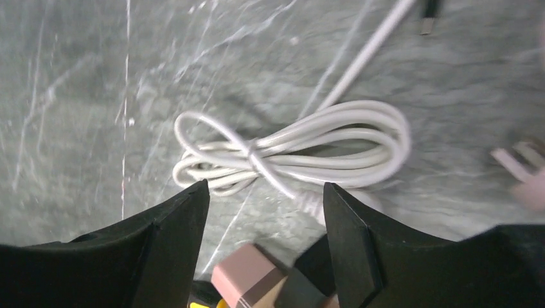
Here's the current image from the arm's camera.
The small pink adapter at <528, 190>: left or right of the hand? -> Right.
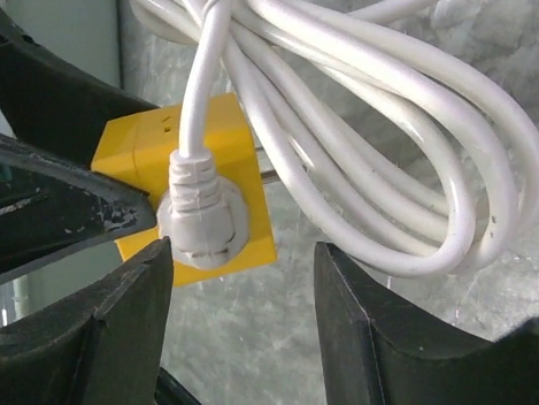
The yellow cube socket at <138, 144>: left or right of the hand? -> Left.
